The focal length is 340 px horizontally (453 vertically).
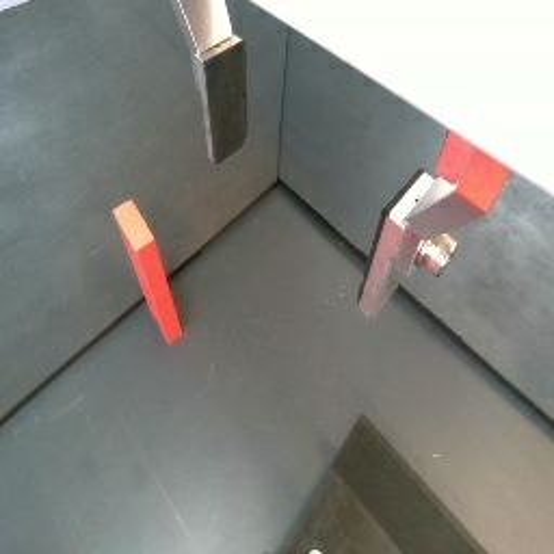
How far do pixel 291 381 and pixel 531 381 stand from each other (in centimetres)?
20.1

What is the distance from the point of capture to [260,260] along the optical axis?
36.3 cm

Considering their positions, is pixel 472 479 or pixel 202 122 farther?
pixel 202 122

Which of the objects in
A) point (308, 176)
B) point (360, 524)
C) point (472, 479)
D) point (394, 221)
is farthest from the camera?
point (308, 176)

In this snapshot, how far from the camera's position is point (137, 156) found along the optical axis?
1.063ft

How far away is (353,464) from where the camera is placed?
251 mm

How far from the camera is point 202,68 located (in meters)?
0.120

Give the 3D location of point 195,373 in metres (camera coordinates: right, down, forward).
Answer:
(-0.067, 0.063, 0.304)

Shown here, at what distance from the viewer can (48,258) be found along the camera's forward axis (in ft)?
0.950

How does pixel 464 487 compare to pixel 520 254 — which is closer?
pixel 464 487

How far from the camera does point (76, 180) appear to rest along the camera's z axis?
0.299 meters

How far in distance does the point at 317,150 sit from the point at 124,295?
0.773 ft

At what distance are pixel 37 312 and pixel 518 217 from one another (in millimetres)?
414

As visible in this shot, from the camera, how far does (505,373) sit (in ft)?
0.952

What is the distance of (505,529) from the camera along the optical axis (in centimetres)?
24.8

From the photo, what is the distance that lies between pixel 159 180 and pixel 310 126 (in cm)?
17.6

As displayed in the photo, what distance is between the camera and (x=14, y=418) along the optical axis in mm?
284

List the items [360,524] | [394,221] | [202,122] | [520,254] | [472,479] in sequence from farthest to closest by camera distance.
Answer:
1. [202,122]
2. [520,254]
3. [472,479]
4. [360,524]
5. [394,221]

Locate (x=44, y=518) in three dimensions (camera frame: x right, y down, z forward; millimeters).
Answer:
(-169, 134, 251)

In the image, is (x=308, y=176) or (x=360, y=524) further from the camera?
(x=308, y=176)

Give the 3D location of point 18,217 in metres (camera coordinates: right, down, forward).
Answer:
(-0.209, -0.039, 0.278)

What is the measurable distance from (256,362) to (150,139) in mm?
192

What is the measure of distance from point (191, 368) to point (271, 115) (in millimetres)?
237
